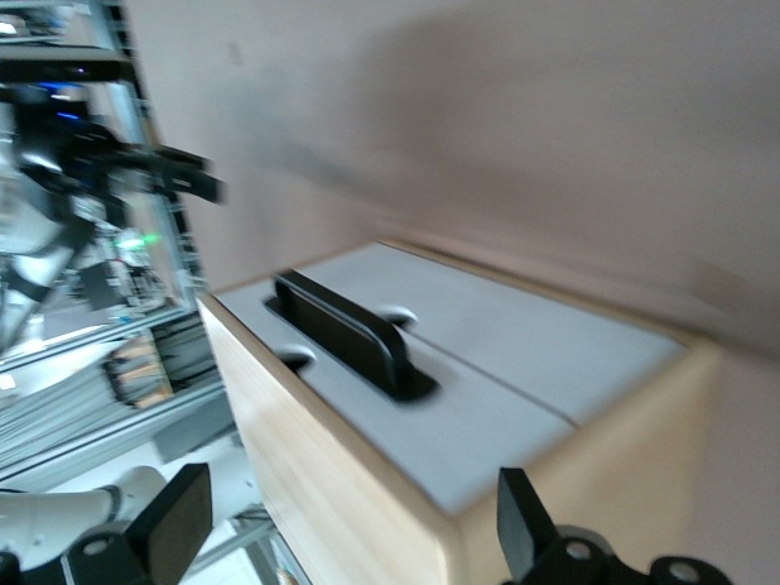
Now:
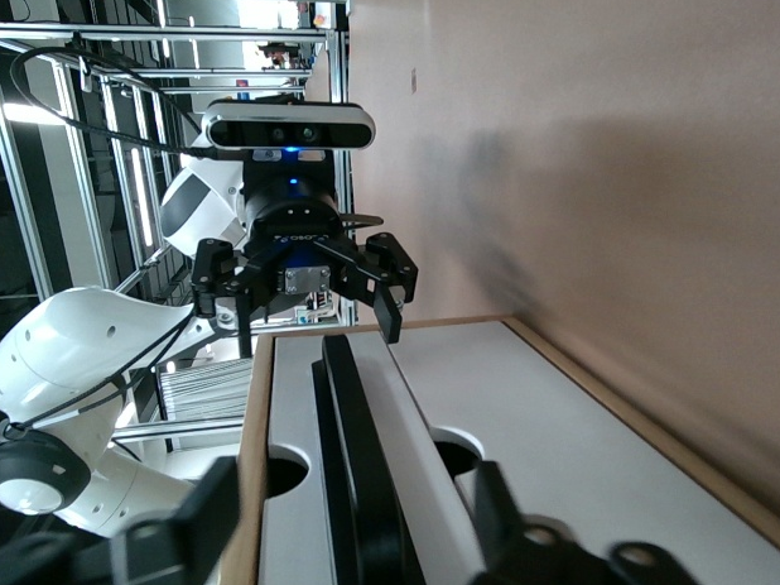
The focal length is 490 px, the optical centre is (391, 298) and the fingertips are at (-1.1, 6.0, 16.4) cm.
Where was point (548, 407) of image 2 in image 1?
[438, 282]
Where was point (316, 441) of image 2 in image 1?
[305, 340]
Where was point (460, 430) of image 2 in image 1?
[393, 306]
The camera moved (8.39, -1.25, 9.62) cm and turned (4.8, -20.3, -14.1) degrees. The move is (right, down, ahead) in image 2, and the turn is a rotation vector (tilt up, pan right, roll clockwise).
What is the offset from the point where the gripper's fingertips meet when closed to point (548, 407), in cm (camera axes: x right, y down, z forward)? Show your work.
Match in image 1: (438, 282)
Lens distortion: small
Corrected for the turn = (438, 282) rotated by (-4.8, 20.3, 14.1) degrees = (624, 360)
Shift in x = 624 - 548 = 76 px
Pixels from centre = 624 - 391 = 233 px
Depth = (focal length × move right - pixels from centre × move ahead) / shift = (490 × 8.39 - 233 × 9.62) / 76 = (4111.1 - 2241.46) / 76 = 1869.64 / 76 = 24.6 cm
Right of the camera = (x - centre x) × depth / focal length = (548 - 391) × 24.6 / 490 = 7.9 cm
Down from the camera = (y - centre y) × depth / focal length = (407 - 298) × 24.6 / 490 = 5.5 cm
Offset = (right, down, depth) - fingertips = (7.9, 5.5, 24.6) - (-1.1, 6.0, 16.4) = (9.0, -0.5, 8.2) cm
If I closed now, would that point be between the fingertips? no
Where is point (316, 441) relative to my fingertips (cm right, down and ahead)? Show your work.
Match in image 1: (305, 340)
Lens distortion: small
Corrected for the turn = (305, 340) rotated by (-4.8, 20.3, 14.1) degrees = (466, 381)
Shift in x = 466 - 316 = 150 px
Pixels from centre = 466 - 391 = 75 px
Depth = (focal length × move right - pixels from centre × move ahead) / shift = (490 × 8.39 - 75 × 9.62) / 150 = (4111.1 - 721.5) / 150 = 3389.6 / 150 = 22.6 cm
Right of the camera = (x - centre x) × depth / focal length = (316 - 391) × 22.6 / 490 = -3.5 cm
Down from the camera = (y - centre y) × depth / focal length = (441 - 298) × 22.6 / 490 = 6.6 cm
Offset = (right, down, depth) - fingertips = (-3.5, 6.6, 22.6) - (-1.1, 6.0, 16.4) = (-2.4, 0.6, 6.2) cm
If I closed now, would that point be between the fingertips? no
